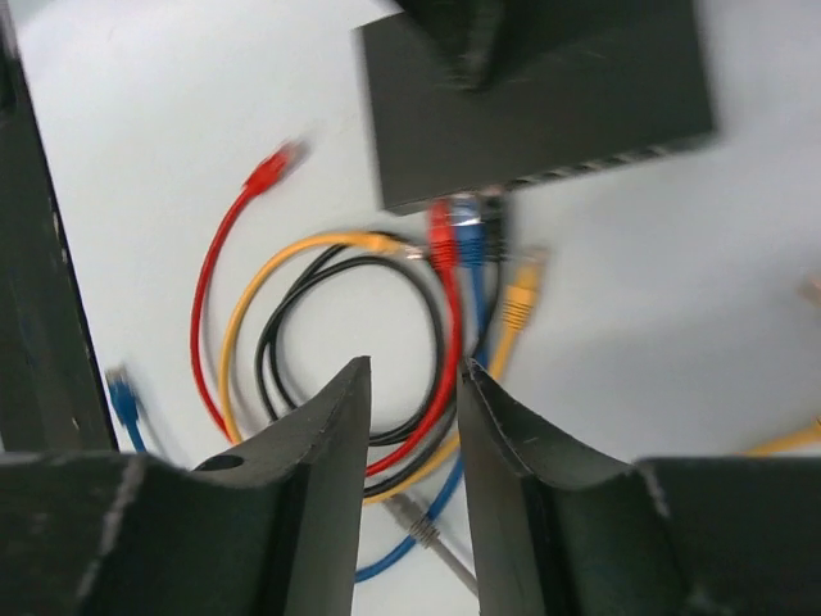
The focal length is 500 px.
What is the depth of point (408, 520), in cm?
27.3
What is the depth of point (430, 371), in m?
0.283
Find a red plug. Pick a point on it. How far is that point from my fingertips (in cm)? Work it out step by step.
Where the fingertips would meet: pixel (412, 368), depth ≈ 14.9 cm
Red plug: pixel (440, 231), depth ≈ 26.6 cm
Ahead = object depth - fingertip depth = 26.6 - 14.9 = 11.7 cm
Right of the fingertips ≈ 1.4 cm
Down from the fingertips ≈ -5.9 cm
Total distance = sqrt(ahead^2 + right^2 + down^2) = sqrt(11.7^2 + 1.4^2 + (-5.9)^2) = 13.2 cm
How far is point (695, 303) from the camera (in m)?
0.235
